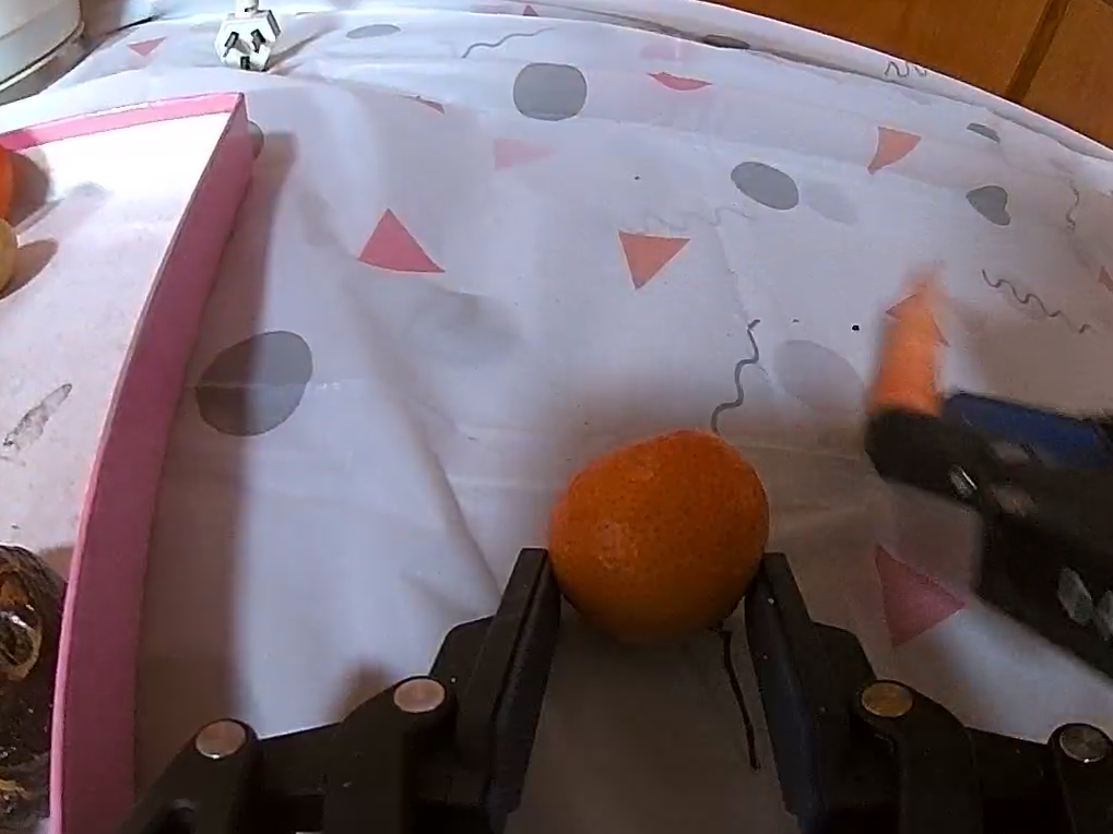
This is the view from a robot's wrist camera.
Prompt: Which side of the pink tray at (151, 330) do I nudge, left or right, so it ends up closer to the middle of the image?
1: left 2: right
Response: 1

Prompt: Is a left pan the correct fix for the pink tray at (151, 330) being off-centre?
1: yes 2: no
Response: 1

